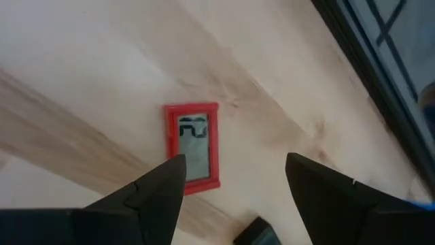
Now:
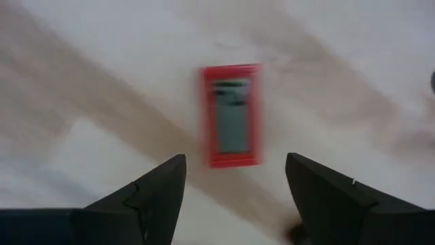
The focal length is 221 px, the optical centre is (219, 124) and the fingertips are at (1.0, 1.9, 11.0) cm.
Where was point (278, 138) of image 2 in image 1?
[229, 164]
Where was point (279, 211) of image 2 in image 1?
[229, 225]
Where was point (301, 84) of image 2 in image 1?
[244, 117]
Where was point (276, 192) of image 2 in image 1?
[228, 210]
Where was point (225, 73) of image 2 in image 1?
[188, 109]
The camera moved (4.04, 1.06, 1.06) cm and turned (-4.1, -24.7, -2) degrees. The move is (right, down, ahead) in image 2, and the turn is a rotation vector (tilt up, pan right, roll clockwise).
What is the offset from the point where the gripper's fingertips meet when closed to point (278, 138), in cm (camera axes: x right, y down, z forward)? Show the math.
Match in image 1: (229, 164)
Lens distortion: small
Corrected for the turn = (229, 164) rotated by (4.1, 24.7, 2) degrees = (331, 154)
Disparity in x = 331 − 278 = 53 px
Pixels from centre = 331 − 219 = 112 px
Depth = (focal length × move right − pixels from centre × move ahead) ÷ disparity = (221 × 4.04 − 112 × 1.06) ÷ 53 = (892.84 − 118.72) ÷ 53 = 774.12 ÷ 53 = 14.6 cm
Right of the camera = (x − centre x) × depth ÷ focal length = (278 − 219) × 14.6 ÷ 221 = 3.9 cm
Down from the camera = (y − centre y) × depth ÷ focal length = (138 − 124) × 14.6 ÷ 221 = 0.9 cm
From the fingertips = (right, down, depth) − fingertips = (3.9, 0.9, 14.6) − (1.0, 1.9, 11.0) = (2.9, -1.0, 3.6) cm
If I closed now, would that point be between the fingertips? no
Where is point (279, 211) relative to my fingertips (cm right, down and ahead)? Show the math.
Match in image 1: (229, 225)
Lens distortion: small
Corrected for the turn = (229, 225) rotated by (4.1, 24.7, 2) degrees = (327, 219)
Disparity in x = 327 − 279 = 48 px
Pixels from centre = 327 − 219 = 108 px
Depth = (focal length × move right − pixels from centre × move ahead) ÷ disparity = (221 × 4.04 − 108 × 1.06) ÷ 48 = (892.84 − 114.48) ÷ 48 = 778.36 ÷ 48 = 16.2 cm
Right of the camera = (x − centre x) × depth ÷ focal length = (279 − 219) × 16.2 ÷ 221 = 4.4 cm
Down from the camera = (y − centre y) × depth ÷ focal length = (211 − 124) × 16.2 ÷ 221 = 6.4 cm
From the fingertips = (right, down, depth) − fingertips = (4.4, 6.4, 16.2) − (1.0, 1.9, 11.0) = (3.4, 4.5, 5.2) cm
If I closed now, would that point be between the fingertips? no
